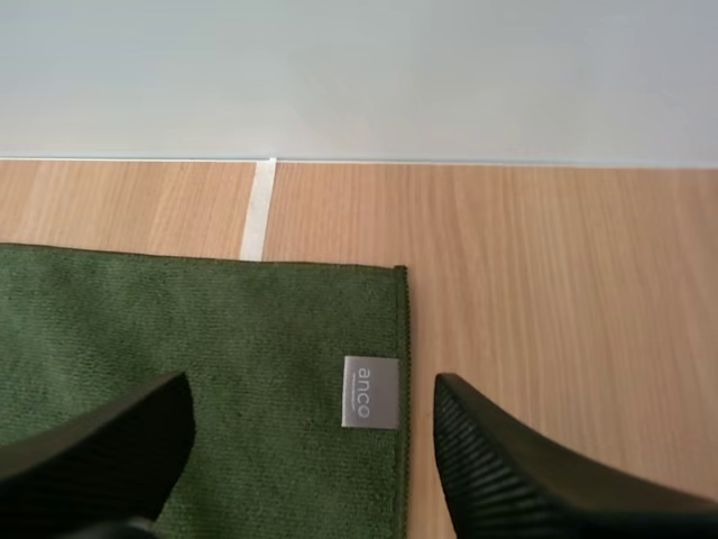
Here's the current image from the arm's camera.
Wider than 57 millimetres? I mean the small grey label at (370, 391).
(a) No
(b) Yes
a
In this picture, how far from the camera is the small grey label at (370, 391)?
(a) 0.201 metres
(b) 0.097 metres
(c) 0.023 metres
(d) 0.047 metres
a
